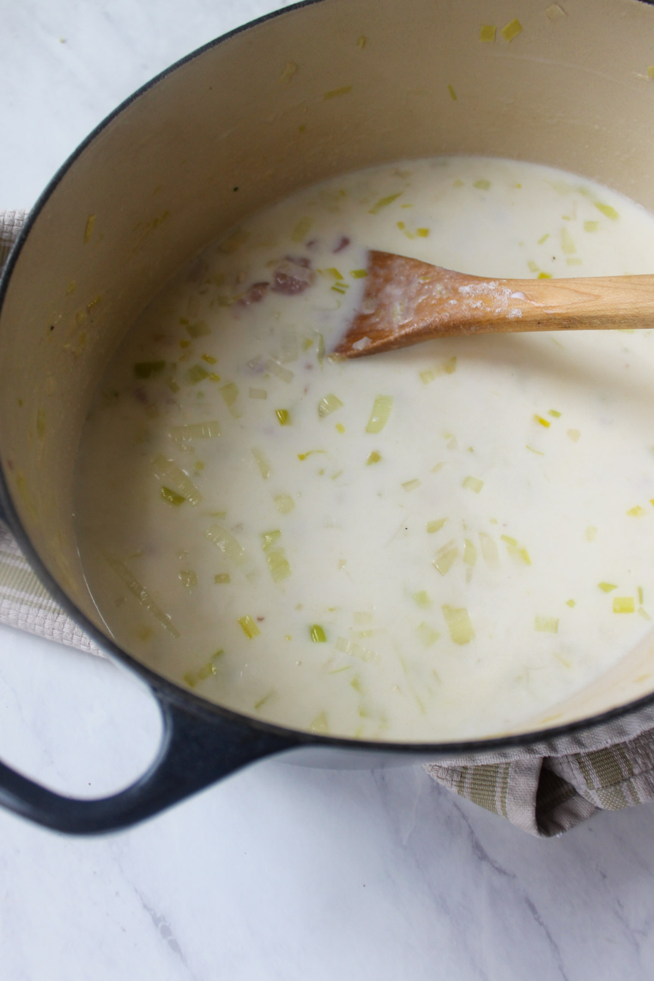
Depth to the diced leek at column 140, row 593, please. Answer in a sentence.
That's 41.9 cm.
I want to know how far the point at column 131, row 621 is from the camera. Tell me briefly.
Somewhere near 41.6 cm.
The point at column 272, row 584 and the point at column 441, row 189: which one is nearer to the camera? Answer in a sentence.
It's the point at column 272, row 584.
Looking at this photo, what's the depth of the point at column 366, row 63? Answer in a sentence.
The depth is 44.9 cm.
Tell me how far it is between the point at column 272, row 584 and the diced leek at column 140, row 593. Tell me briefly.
Around 4.5 cm.
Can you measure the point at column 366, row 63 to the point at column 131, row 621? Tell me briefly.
About 21.4 cm, straight-line.
